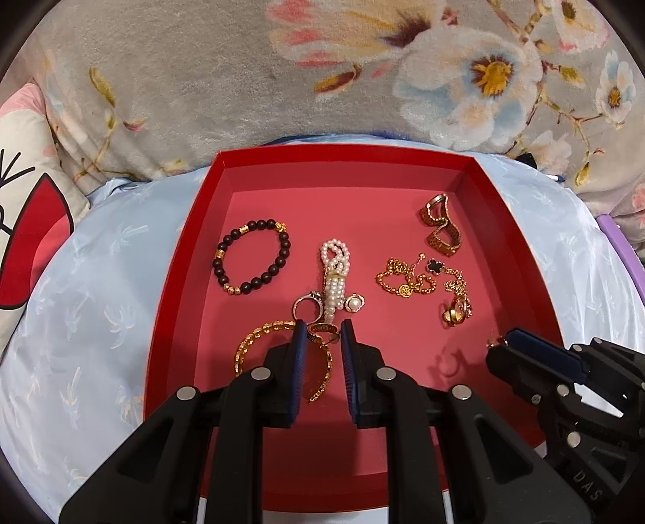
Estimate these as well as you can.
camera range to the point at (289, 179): 22.1 cm
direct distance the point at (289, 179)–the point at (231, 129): 12.9 cm
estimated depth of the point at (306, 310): 16.3 cm
